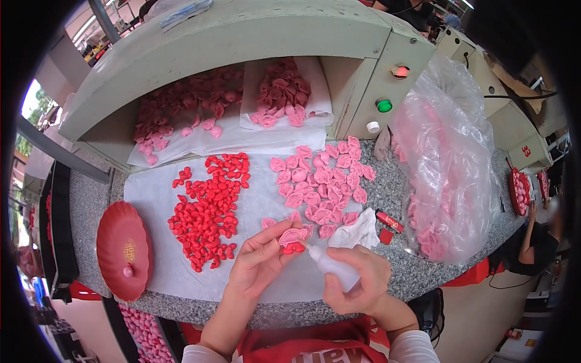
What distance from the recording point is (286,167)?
0.372 m

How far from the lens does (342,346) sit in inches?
8.74

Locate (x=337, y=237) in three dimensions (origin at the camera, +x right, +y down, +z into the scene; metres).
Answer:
(0.086, 0.078, 0.345)

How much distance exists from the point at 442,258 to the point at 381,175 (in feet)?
0.819

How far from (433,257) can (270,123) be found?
47.5 centimetres

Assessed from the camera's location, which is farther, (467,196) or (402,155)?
(402,155)

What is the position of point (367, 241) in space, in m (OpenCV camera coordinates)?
(0.146, 0.089, 0.336)

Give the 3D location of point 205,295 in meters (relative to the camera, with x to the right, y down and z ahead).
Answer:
(-0.179, 0.203, 0.311)

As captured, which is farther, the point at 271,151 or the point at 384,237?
the point at 271,151

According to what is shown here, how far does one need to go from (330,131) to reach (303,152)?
8.0 cm

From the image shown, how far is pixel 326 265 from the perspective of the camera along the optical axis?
192 millimetres

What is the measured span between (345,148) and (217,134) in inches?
11.20

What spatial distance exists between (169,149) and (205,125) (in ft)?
0.368

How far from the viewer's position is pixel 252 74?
1.319ft

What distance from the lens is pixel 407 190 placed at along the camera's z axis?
14.70 inches

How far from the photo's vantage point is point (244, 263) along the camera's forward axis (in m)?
0.226

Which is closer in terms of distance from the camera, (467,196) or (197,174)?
(467,196)

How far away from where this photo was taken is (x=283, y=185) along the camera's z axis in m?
0.365

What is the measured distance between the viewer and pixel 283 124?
38.9cm

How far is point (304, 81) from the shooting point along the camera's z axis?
387 millimetres

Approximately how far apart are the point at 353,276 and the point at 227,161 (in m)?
0.328
